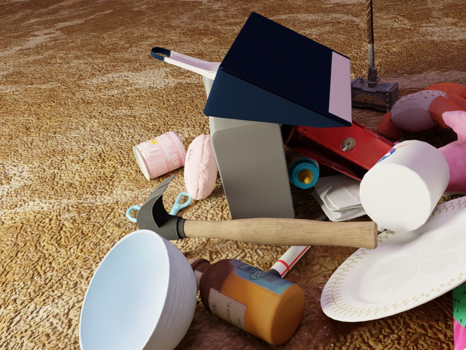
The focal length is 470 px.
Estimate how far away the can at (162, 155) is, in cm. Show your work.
Opposite edges: (138, 164), (183, 144)
Actual size ≈ 8.9 cm
Apparent size = √((183 − 138)² + (164 − 144)²) = 49 px
Distance from the camera = focal length × actual size / apparent size = 470 × 8.9 / 49 = 85.4 cm
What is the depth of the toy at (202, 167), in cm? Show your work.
Opposite edges: (201, 134), (201, 200)
Actual size ≈ 10.9 cm
Apparent size = 200 − 134 = 66 px
Distance from the camera = focal length × actual size / apparent size = 470 × 10.9 / 66 = 77.6 cm
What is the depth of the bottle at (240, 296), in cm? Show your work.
Opposite edges: (190, 262), (301, 318)
Actual size ≈ 14.6 cm
Apparent size = √((301 − 190)² + (318 − 262)²) = 124 px
Distance from the camera = focal length × actual size / apparent size = 470 × 14.6 / 124 = 55.3 cm
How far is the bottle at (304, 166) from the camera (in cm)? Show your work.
Opposite edges: (286, 148), (313, 186)
Actual size ≈ 7.2 cm
Apparent size = √((313 − 286)² + (186 − 148)²) = 47 px
Distance from the camera = focal length × actual size / apparent size = 470 × 7.2 / 47 = 72.0 cm
